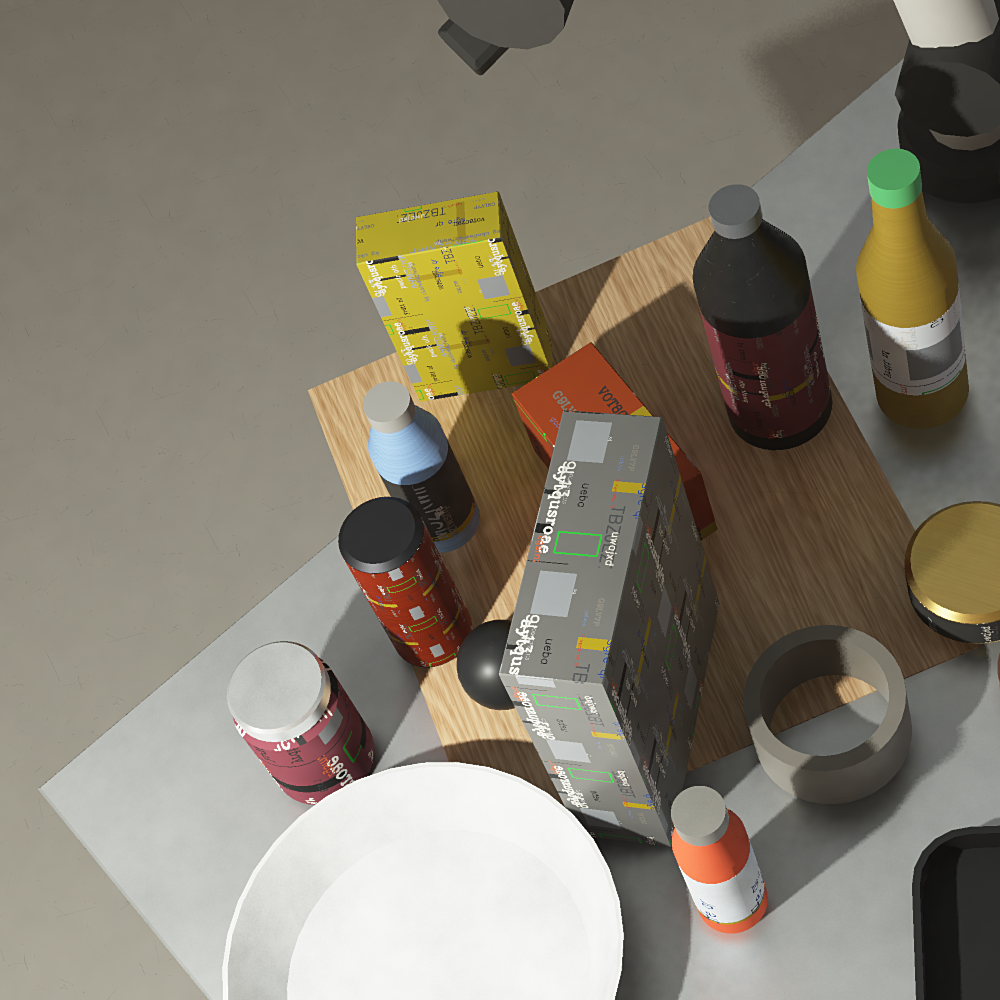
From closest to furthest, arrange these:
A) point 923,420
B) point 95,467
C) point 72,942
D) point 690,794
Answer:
1. point 690,794
2. point 923,420
3. point 72,942
4. point 95,467

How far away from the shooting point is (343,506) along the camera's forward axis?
101.22 inches

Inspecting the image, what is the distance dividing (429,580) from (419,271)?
0.670ft

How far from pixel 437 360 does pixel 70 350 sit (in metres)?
1.300

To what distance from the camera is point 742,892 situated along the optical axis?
51.89 inches

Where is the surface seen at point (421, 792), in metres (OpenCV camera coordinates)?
(-0.048, 0.178, 1.420)

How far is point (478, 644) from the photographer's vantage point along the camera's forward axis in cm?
143.4

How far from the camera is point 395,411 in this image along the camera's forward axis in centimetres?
142.4

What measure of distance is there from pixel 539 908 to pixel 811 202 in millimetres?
541

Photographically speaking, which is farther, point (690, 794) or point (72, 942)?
point (72, 942)

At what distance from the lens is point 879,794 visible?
1386mm

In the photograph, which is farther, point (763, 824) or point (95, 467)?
point (95, 467)

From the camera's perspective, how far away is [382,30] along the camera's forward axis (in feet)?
9.602

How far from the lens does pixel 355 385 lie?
162.6cm

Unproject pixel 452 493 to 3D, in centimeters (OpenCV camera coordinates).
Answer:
(-3.0, -0.4, 149.4)

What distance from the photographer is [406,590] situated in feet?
4.624

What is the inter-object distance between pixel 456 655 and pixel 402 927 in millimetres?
183

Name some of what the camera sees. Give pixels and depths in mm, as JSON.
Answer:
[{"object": "box", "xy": [454, 295], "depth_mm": 1504}]
